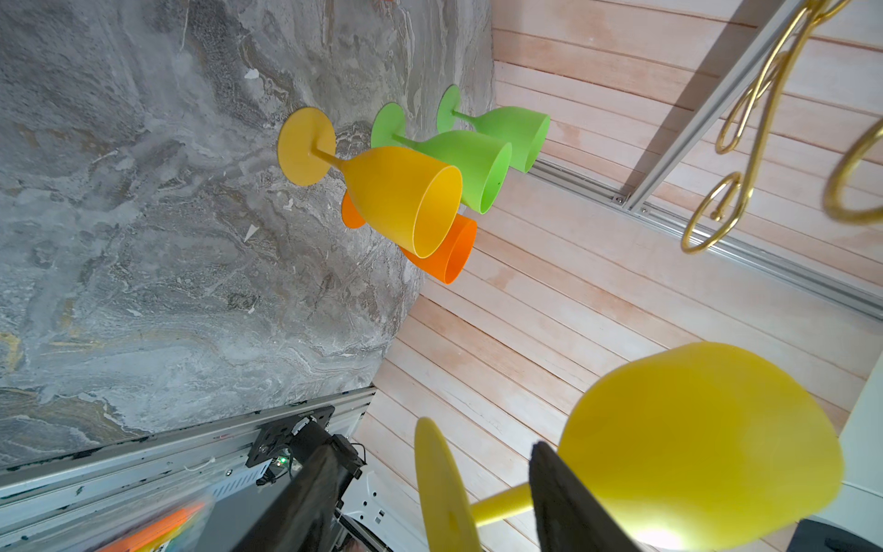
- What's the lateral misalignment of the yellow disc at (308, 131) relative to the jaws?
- Compared with the fingertips, the yellow disc at (308, 131) sits off to the side by 4.9 in left.
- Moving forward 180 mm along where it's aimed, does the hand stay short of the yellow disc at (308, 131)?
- Yes
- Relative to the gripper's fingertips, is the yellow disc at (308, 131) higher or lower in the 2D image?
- The yellow disc at (308, 131) is higher in the 2D image.
